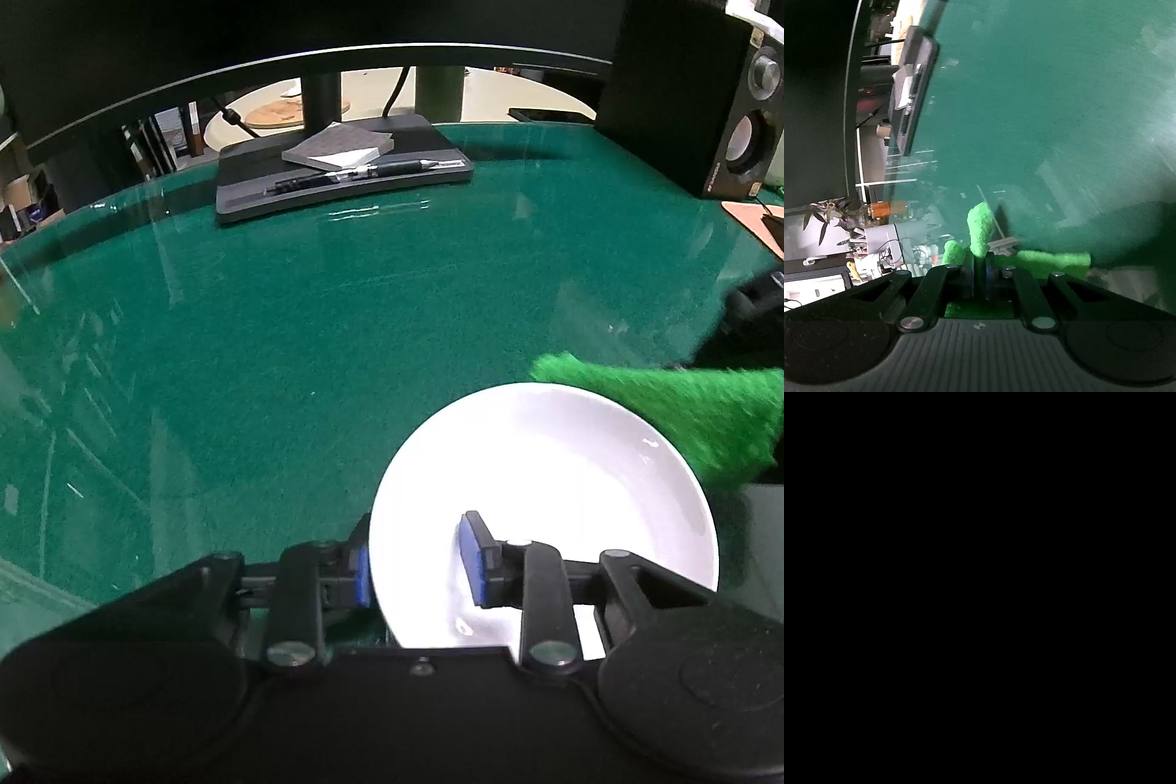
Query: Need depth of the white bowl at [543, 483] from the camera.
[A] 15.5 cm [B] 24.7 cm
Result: [A]
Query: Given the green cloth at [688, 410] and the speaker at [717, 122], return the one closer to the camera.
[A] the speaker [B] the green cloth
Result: [B]
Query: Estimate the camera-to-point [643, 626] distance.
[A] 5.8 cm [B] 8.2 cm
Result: [A]
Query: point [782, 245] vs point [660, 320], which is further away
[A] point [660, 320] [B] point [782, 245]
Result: [B]
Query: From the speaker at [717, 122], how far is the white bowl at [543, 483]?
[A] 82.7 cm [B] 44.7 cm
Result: [B]
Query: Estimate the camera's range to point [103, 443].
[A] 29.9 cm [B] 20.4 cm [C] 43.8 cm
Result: [B]
